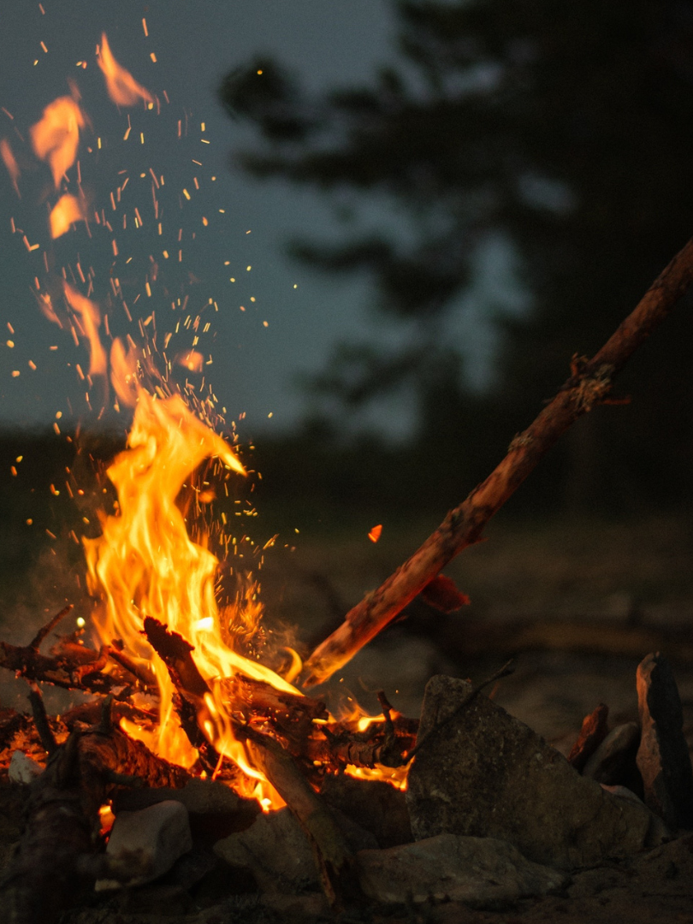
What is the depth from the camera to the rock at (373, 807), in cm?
285.7
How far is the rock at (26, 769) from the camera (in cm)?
285.4
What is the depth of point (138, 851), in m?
2.361
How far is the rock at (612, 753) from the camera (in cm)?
318.2
